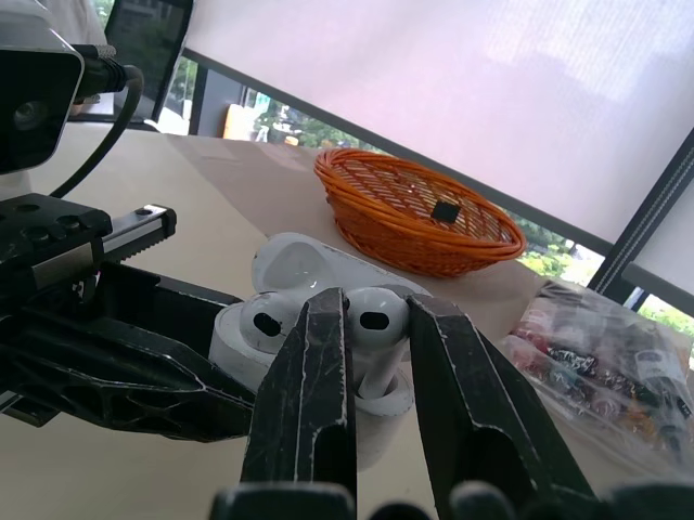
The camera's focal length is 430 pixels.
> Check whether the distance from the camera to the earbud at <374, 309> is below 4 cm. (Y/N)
N
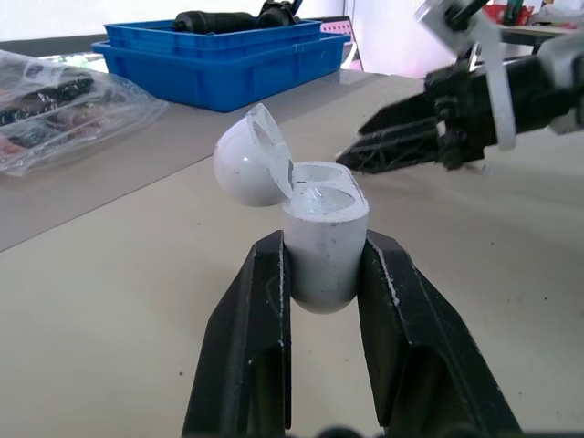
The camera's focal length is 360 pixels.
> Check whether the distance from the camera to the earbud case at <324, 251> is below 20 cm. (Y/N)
Y
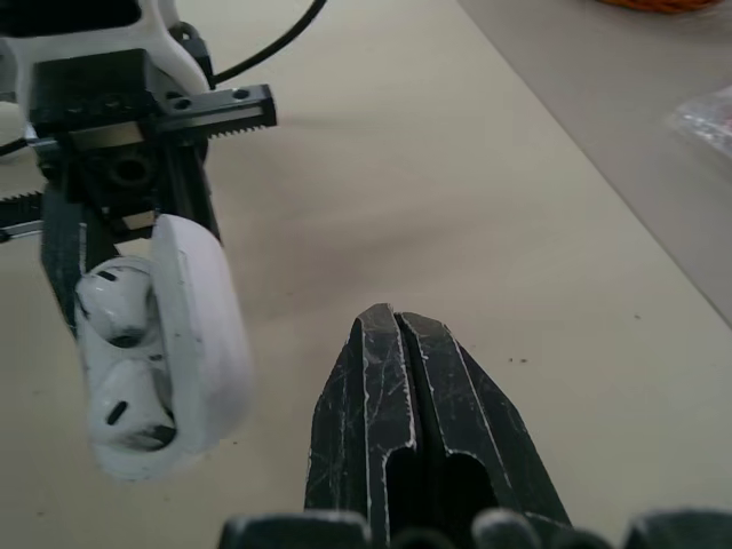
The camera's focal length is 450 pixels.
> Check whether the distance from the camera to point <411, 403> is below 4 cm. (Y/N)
N
